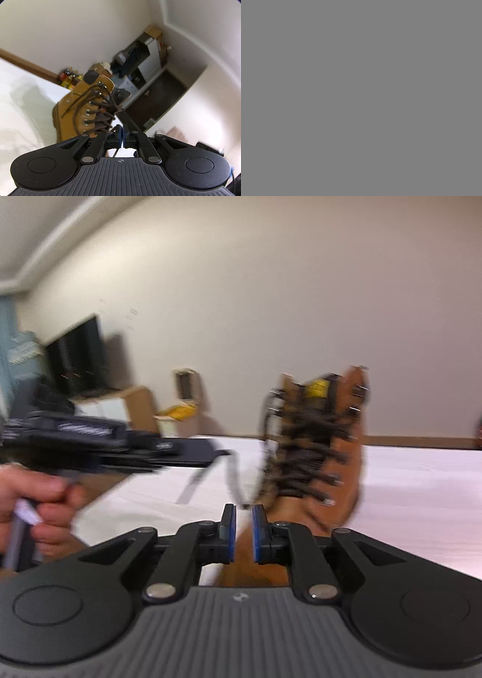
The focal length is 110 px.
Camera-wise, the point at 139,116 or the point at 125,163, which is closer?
the point at 125,163
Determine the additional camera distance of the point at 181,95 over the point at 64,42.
6.4 ft
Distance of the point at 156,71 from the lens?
11.7 ft
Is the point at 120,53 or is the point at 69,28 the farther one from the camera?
the point at 120,53
